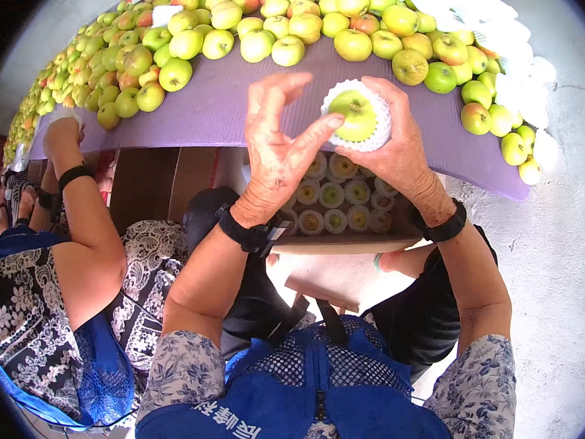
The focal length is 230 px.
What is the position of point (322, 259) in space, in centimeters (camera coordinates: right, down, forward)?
(10.2, 13.8, 76.2)

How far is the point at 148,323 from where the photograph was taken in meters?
0.303

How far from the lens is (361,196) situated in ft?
2.220

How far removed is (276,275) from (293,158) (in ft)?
1.917

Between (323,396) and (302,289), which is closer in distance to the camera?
(323,396)

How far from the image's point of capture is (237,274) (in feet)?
0.918

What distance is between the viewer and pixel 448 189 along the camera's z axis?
703mm

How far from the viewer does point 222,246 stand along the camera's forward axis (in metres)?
0.254

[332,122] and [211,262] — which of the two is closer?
[332,122]

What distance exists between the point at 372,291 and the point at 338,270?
0.142 metres

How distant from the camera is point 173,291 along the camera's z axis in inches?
10.50

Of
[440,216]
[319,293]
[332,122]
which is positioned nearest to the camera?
[332,122]

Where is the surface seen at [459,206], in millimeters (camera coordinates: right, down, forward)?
(212, -18, 227)

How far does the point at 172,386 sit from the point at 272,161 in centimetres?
24.1

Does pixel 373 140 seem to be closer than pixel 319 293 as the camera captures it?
Yes

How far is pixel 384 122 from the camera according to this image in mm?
186

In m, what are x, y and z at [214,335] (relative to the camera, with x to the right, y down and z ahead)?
(-0.112, 0.160, 0.271)

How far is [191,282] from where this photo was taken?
255 millimetres

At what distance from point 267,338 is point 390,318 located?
0.231 metres

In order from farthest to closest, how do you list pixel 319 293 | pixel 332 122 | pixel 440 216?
pixel 319 293
pixel 440 216
pixel 332 122

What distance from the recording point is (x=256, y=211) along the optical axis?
0.778ft

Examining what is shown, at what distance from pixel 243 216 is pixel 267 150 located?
0.078 m

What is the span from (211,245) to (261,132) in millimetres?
144
